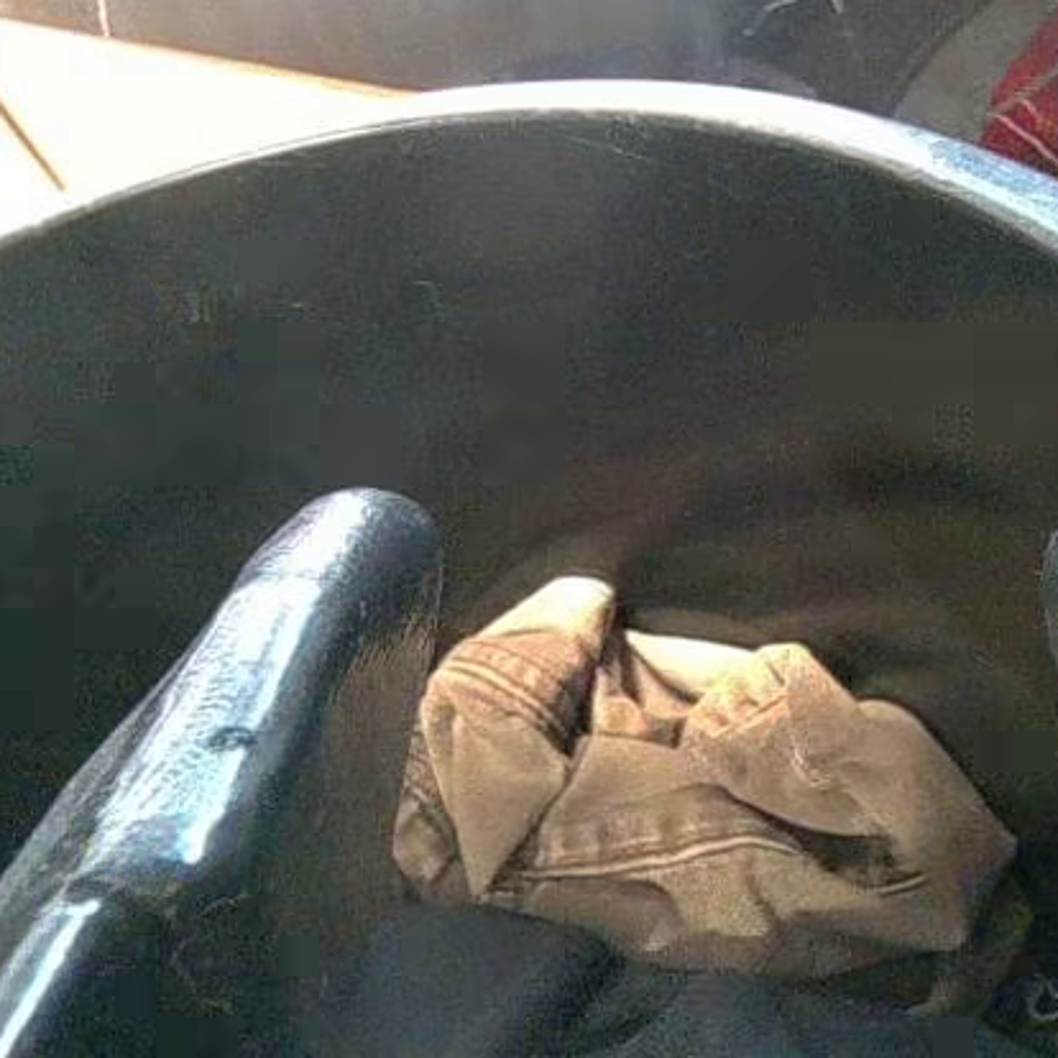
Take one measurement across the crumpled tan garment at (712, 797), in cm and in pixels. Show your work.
Real span: about 7.6 cm
Opposite edges: (660, 968), (758, 648)
Apparent span = sqrt((758 - 660)^2 + (968 - 648)^2) = 335 px
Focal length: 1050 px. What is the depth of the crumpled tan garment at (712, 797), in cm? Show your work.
Depth = focal length * real span / apparent span = 1050 * 7.6 / 335 = 23.8 cm
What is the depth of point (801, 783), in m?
0.221
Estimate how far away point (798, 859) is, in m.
0.214
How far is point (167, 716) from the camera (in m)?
0.063
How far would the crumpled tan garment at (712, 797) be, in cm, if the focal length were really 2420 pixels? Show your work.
Depth = focal length * real span / apparent span = 2420 * 7.6 / 335 = 54.9 cm
